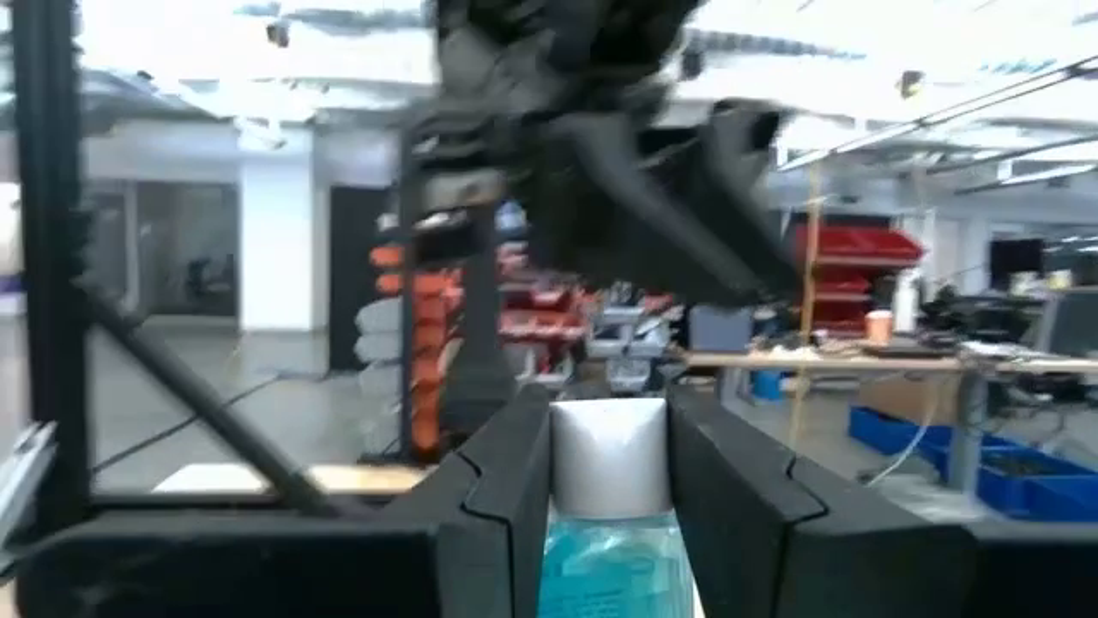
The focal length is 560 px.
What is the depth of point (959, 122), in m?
4.17
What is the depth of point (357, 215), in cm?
405.4
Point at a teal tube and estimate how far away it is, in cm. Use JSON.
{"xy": [604, 548], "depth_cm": 9.5}
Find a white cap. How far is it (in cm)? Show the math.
Position in the image: (611, 450)
Edges: (609, 398), (612, 517)
Size in the image = sqrt((612 - 609)^2 + (517 - 398)^2) = 119 px
Real size: about 2.0 cm
Depth = focal length * real size / size in the image = 560 * 2.0 / 119 = 9.4 cm
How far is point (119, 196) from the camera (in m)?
4.32
